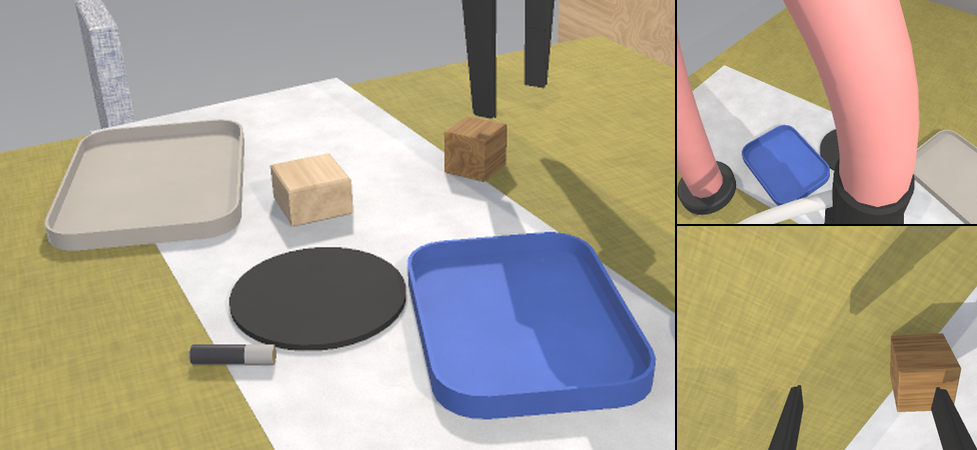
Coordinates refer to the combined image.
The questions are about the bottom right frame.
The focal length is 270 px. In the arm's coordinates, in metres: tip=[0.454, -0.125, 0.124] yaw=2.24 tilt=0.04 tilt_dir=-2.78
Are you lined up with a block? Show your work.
Block: pixel (922, 370)
Spot straight below the gripper: (863, 343)
Gap right in the image: about 0.030 m
Gap up in the image: about 0.008 m (measured parallel to the ground, though from here the point appears below the landing spot)
Image right, in the arm's axes = (cos(yaw), sin(yaw)) = (cos(2.24), sin(2.24)) = (-0.620, 0.784)
Image up, in the arm's axes = (-sin(yaw), cos(yaw)) = (-0.784, -0.620)
Move = gap right * image right + gap up * image up = 0.030 * (-0.620, 0.784) + 0.008 * (-0.784, -0.620) = (-0.025, 0.019) m
Target = tip + move = (0.454, -0.125) + (-0.025, 0.019) = (0.429, -0.106) m
Length of the move = sqrt((-0.025)^2 + 0.019^2) = 0.031 m
Lined up (within 0.02 m)? 0.031 >= 0.02, so no
